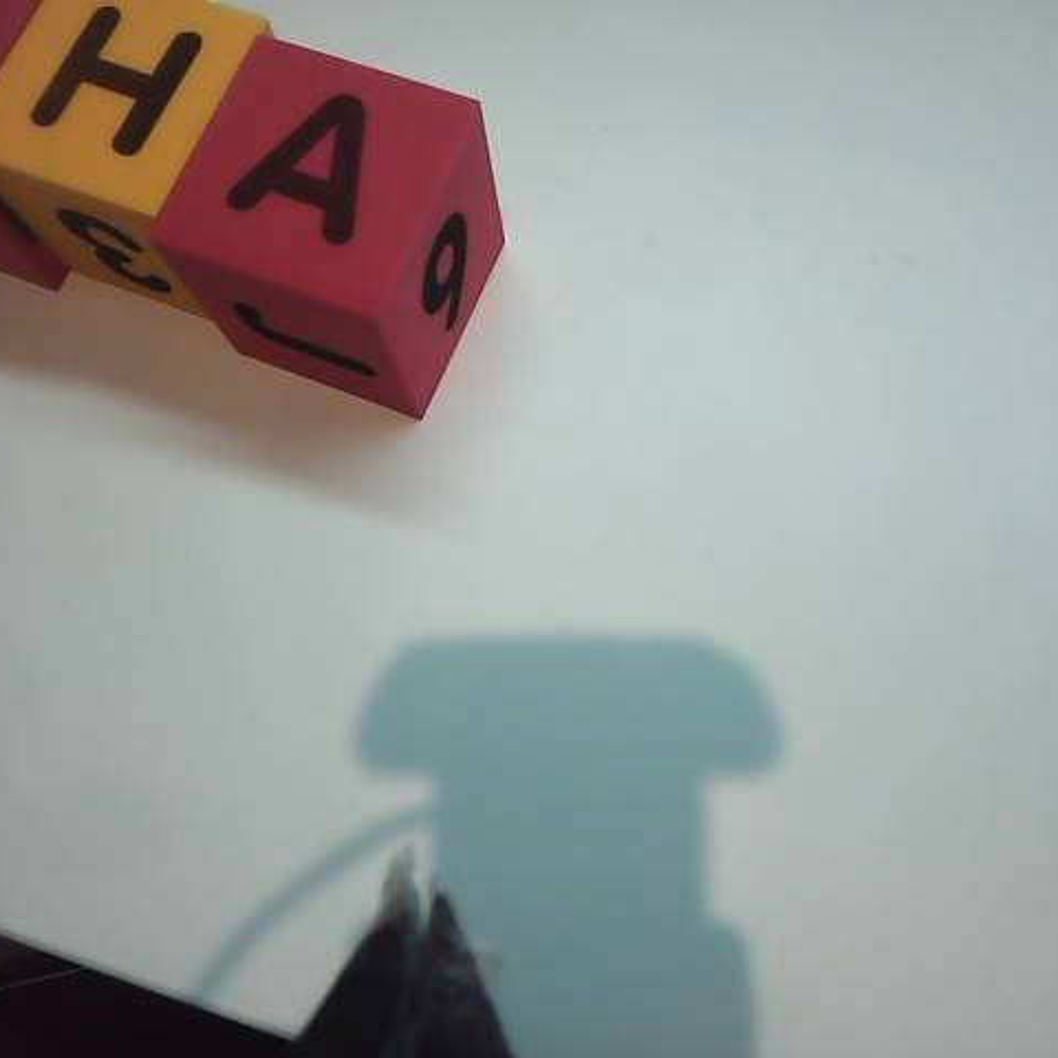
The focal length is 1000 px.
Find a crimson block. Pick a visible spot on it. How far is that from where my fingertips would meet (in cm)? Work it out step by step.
Where the fingertips would meet: at (421, 916), depth ≈ 9.6 cm
Crimson block: at (329, 221), depth ≈ 19.2 cm
Ahead = object depth - fingertip depth = 19.2 - 9.6 = 9.6 cm
Right of the fingertips ≈ -2.7 cm
Down from the fingertips ≈ -9.5 cm
Straight-line distance = √(ahead² + right² + down²) = √(9.6² + (-2.7)² + (-9.5)²) = 13.8 cm
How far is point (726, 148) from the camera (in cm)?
24.8
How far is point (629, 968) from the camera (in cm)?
20.0
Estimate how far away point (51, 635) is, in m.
0.227
